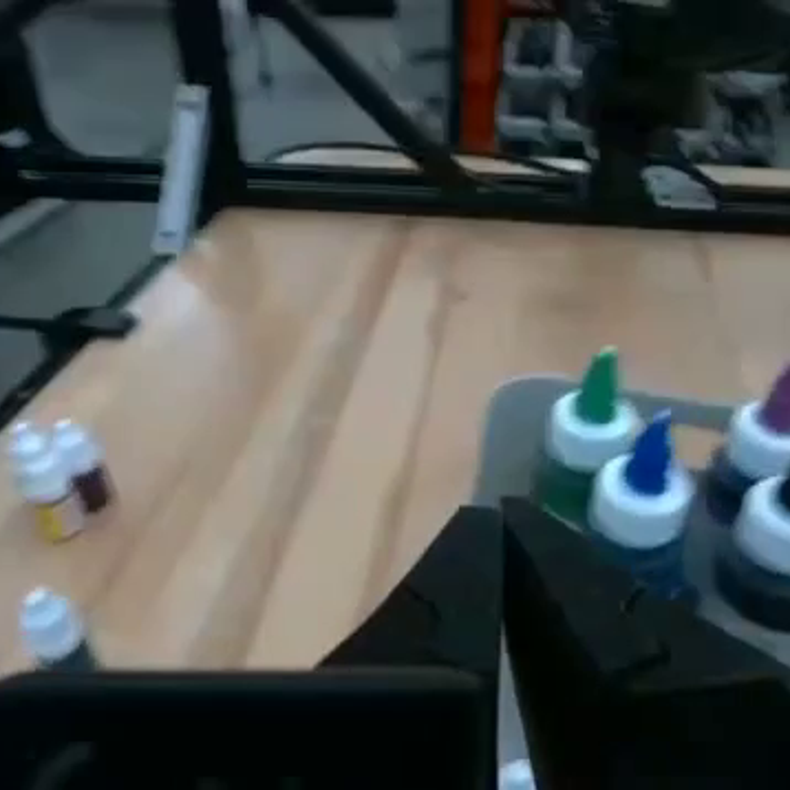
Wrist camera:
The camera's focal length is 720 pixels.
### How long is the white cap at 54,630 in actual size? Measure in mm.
Around 25 mm long.

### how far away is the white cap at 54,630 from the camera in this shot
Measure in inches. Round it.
10 in, roughly.

